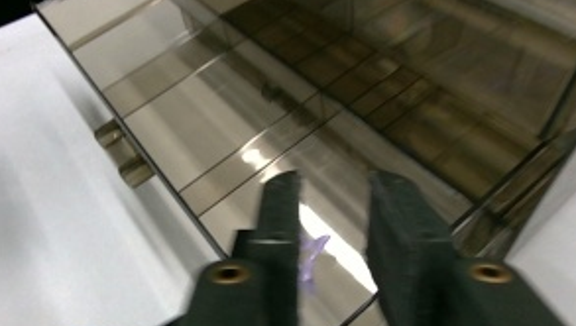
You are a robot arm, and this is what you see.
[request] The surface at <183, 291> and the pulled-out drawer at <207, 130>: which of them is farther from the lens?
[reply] The pulled-out drawer at <207, 130>.
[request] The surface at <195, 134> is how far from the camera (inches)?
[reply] Approximately 9.2 inches.
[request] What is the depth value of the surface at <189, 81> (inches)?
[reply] Approximately 10.4 inches.
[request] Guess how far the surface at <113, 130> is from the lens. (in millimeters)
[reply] Approximately 173 millimeters.
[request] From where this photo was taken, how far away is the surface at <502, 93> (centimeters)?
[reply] Approximately 11.4 centimeters.
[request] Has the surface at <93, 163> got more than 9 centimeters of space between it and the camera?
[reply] Yes.
